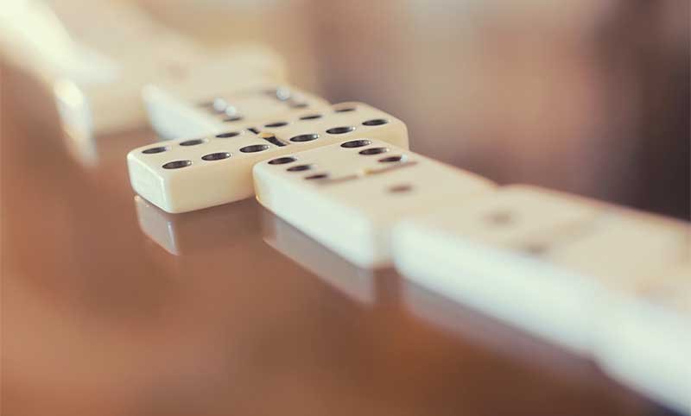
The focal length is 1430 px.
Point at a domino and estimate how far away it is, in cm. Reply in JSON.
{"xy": [241, 152], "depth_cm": 24.9}
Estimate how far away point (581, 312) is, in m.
0.184
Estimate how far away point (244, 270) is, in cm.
21.9
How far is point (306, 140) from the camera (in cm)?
25.9
